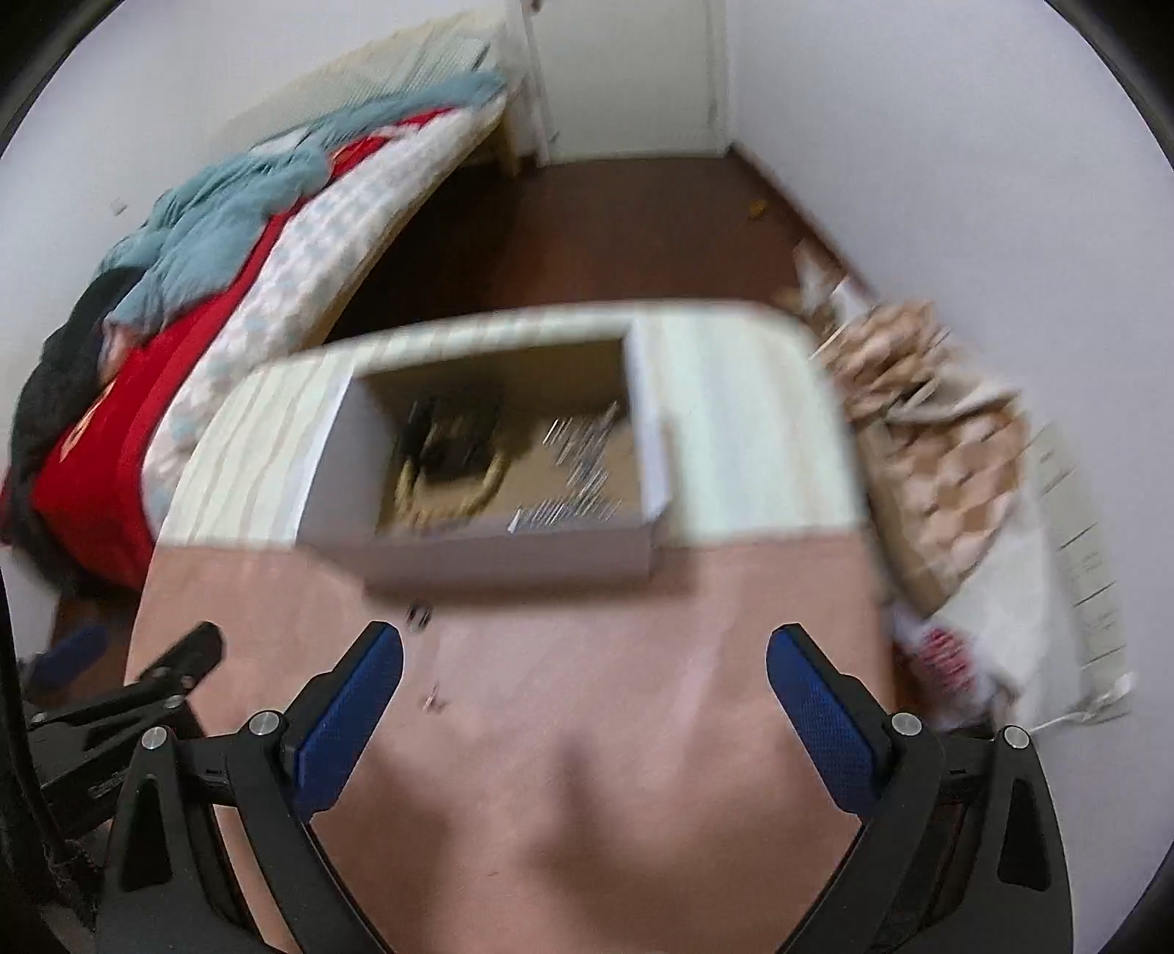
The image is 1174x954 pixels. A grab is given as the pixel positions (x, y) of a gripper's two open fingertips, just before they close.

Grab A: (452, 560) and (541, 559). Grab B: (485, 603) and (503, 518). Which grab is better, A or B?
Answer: B

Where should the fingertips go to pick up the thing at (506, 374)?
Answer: [[470, 611], [473, 514]]

